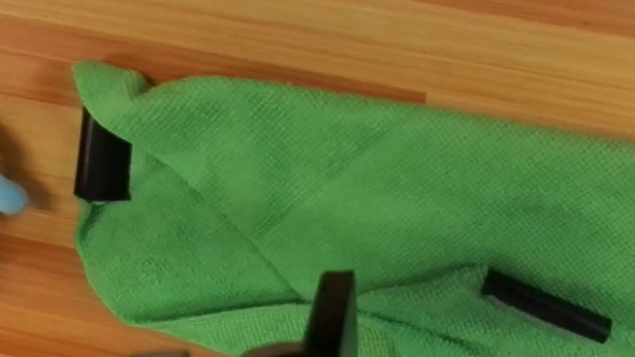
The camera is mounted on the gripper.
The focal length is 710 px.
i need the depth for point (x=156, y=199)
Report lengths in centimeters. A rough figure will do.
30 cm
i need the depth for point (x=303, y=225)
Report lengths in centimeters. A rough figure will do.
28 cm
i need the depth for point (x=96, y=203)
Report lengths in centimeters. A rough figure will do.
31 cm
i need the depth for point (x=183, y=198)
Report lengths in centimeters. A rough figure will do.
29 cm
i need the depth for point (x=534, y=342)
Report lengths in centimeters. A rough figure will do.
25 cm
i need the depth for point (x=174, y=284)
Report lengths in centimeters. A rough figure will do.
30 cm
